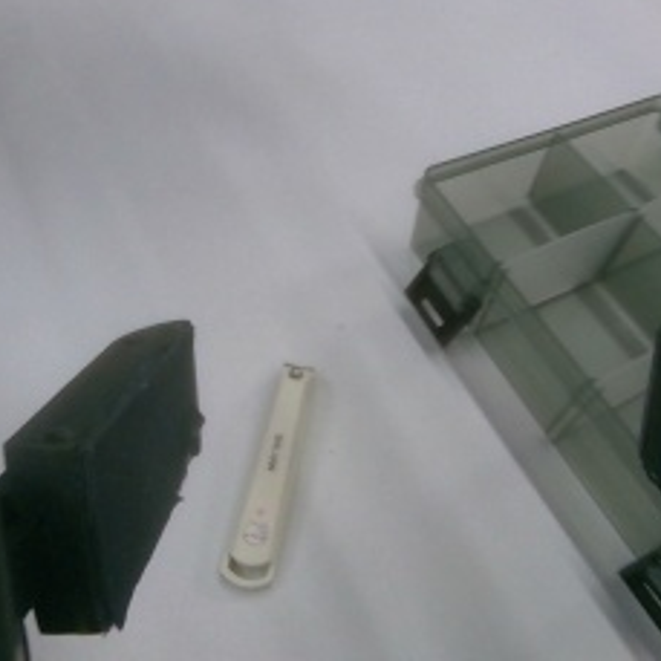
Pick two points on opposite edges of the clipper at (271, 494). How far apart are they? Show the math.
Actual span ≈ 7.0 cm
Edge pixels: (242, 587), (311, 367)
Span in pixels = √((311 - 242)² + (587 - 367)²) = 231 px
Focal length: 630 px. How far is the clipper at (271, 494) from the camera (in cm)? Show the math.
Distance = focal length × actual span / span in pixels = 630 × 7.0 / 231 = 19.1 cm
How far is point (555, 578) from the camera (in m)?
0.189
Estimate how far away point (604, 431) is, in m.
0.184
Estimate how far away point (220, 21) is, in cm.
33.2
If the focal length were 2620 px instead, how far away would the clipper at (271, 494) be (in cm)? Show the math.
Distance = focal length × actual span / span in pixels = 2620 × 7.0 / 231 = 79.4 cm
